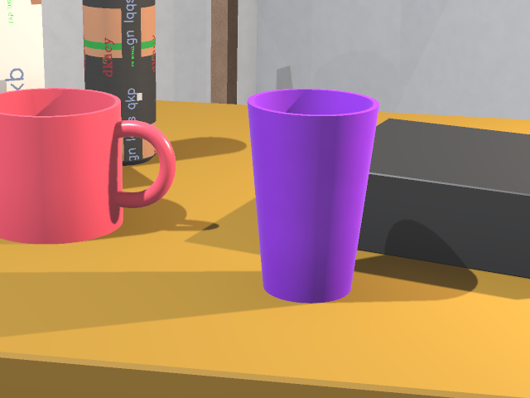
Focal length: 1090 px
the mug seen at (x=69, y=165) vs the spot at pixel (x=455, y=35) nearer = The mug seen at (x=69, y=165)
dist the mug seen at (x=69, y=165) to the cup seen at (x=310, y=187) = 0.166 m
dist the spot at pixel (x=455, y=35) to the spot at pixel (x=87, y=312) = 3.303 m
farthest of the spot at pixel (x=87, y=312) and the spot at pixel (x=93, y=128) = The spot at pixel (x=93, y=128)
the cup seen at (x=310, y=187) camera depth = 0.544 m
